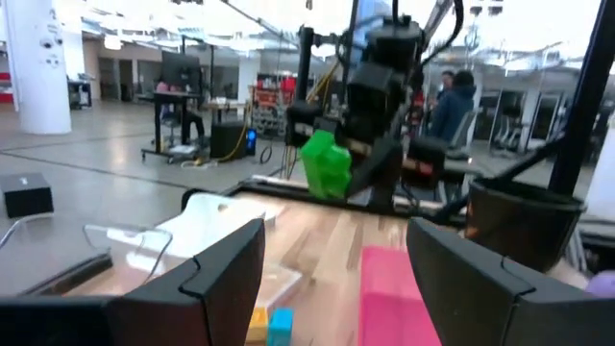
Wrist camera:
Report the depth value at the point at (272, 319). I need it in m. 0.32 metres
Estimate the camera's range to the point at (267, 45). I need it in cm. 509 centimetres
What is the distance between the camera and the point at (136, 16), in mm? 5224 millimetres
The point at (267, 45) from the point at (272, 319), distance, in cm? 533 centimetres
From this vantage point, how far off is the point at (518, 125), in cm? 466 centimetres
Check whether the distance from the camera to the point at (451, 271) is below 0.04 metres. no
